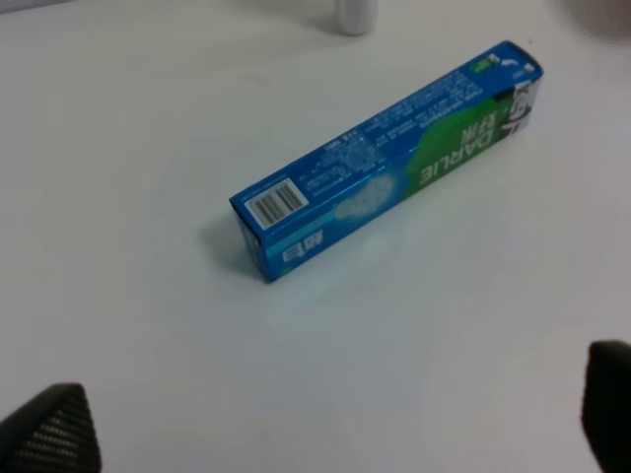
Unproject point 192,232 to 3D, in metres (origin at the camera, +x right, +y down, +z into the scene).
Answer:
(-0.095, -0.006, 0.443)

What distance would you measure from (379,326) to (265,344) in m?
0.075

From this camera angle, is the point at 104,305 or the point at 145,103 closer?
the point at 104,305

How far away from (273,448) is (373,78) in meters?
0.317

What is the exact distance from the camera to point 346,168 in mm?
393

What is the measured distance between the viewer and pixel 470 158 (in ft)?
1.500

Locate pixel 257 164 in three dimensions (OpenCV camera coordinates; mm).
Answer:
(-50, -60, 474)

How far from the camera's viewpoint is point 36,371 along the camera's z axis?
390mm

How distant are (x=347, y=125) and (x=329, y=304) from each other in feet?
0.538

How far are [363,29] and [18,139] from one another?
31.2cm

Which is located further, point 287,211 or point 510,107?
point 510,107

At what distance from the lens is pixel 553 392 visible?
0.361 m

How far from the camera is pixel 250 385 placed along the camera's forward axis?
1.231 ft

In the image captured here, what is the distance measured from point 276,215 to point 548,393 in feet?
0.646

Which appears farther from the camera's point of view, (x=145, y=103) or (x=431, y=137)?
(x=145, y=103)

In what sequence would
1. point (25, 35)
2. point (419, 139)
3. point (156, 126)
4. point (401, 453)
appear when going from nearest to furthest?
1. point (401, 453)
2. point (419, 139)
3. point (156, 126)
4. point (25, 35)

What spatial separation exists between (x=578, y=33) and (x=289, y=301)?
0.354m

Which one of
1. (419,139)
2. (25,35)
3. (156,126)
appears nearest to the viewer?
(419,139)

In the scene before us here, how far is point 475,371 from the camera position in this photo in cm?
37.1

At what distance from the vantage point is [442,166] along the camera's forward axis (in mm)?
438

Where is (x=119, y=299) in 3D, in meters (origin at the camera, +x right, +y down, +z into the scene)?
(-0.139, 0.041, 0.416)

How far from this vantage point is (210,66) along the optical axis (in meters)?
0.539

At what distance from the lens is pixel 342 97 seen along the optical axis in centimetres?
50.7
